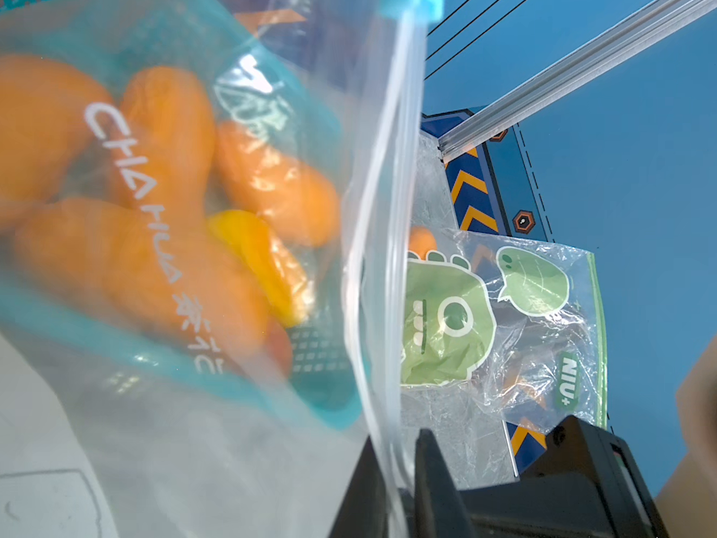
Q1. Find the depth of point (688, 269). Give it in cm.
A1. 50.2 cm

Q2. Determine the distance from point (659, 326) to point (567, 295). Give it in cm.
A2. 21.6 cm

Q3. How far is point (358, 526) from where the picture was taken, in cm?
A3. 6.8 cm

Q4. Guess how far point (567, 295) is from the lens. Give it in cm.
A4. 45.9 cm

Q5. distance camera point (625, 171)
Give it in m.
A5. 0.560 m

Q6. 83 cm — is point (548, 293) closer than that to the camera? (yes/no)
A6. yes

